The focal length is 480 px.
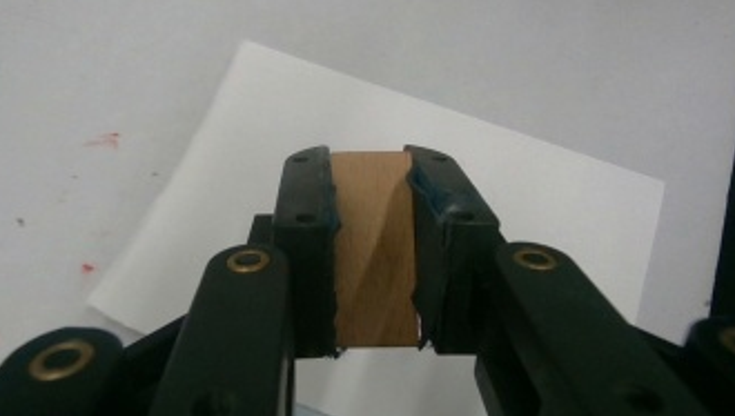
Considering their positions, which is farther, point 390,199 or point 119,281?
point 119,281

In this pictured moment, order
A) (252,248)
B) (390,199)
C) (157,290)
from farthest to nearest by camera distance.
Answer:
1. (157,290)
2. (390,199)
3. (252,248)

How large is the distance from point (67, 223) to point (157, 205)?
29 millimetres

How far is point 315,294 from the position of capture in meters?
0.081

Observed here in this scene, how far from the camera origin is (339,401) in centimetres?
13.5

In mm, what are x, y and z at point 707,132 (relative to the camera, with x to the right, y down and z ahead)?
(110, -24, 162)

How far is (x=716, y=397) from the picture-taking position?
0.204ft

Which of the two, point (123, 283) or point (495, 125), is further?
point (495, 125)

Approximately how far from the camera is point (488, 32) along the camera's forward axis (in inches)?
6.71

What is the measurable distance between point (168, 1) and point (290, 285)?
144mm

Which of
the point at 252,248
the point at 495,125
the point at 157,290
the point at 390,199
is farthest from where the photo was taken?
the point at 495,125

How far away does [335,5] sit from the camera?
17.2 cm

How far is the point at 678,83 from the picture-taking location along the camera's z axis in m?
0.167

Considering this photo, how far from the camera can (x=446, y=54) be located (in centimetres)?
16.7

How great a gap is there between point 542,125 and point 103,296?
0.485 ft

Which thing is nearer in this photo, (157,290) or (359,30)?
(157,290)

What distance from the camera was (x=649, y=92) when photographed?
0.545ft

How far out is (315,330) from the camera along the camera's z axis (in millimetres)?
83

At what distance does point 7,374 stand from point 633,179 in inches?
6.53

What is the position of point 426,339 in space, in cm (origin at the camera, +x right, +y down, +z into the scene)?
(1.1, 2.5, 9.2)

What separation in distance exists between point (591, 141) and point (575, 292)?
0.104 metres

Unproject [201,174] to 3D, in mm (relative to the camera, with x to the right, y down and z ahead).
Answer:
(-53, -11, 152)

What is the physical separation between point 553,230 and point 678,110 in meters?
0.061
